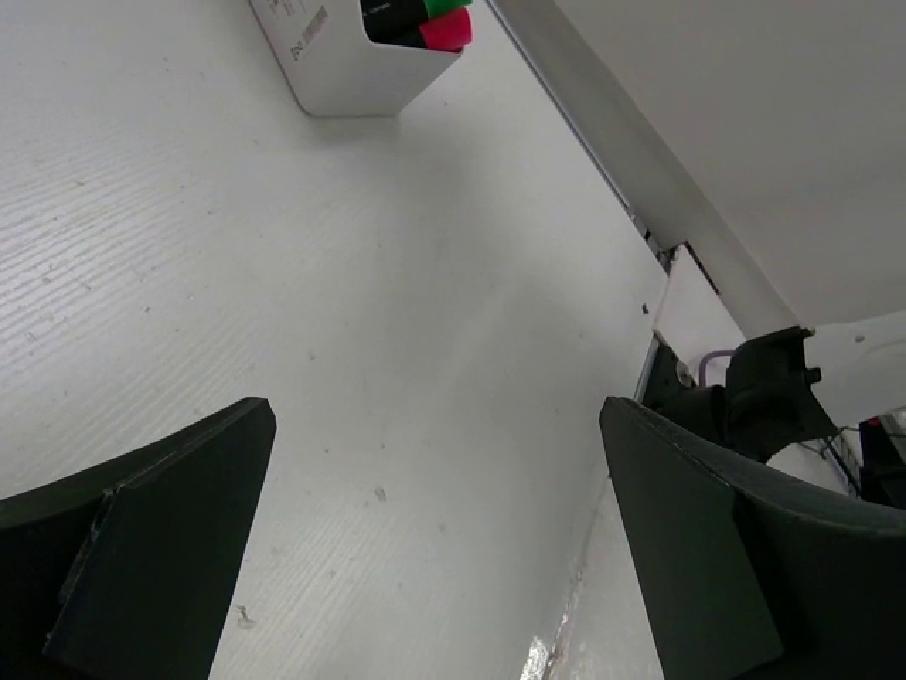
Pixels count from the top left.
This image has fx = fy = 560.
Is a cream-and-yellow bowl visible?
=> no
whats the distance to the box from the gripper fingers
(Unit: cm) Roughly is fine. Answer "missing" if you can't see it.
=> 26 cm
